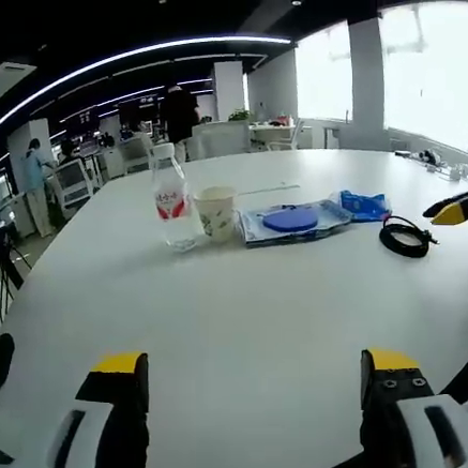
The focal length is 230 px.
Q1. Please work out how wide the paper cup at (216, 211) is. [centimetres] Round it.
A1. 6 centimetres

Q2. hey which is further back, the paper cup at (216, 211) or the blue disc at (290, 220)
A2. The blue disc

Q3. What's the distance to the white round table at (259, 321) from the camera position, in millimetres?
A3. 246 millimetres

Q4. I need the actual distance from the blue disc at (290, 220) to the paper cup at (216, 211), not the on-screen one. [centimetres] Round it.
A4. 14 centimetres

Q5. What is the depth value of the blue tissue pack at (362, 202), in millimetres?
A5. 453 millimetres

